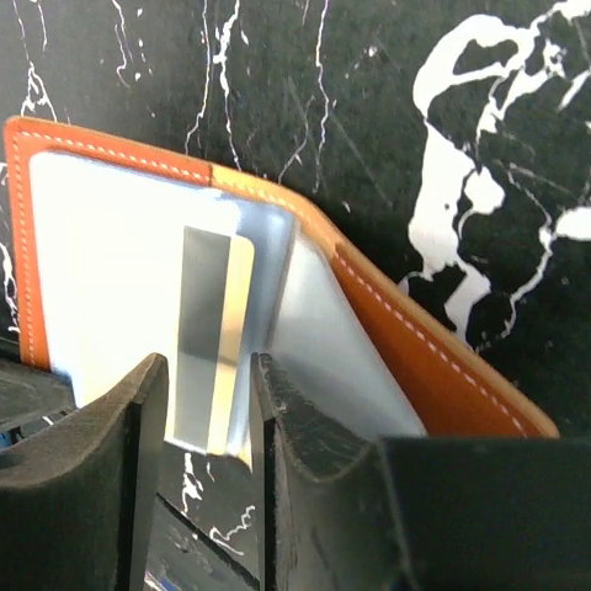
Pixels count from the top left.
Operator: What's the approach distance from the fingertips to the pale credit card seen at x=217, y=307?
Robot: 0.8 cm.
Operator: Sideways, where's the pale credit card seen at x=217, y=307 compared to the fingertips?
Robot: Right: 0.4 cm.
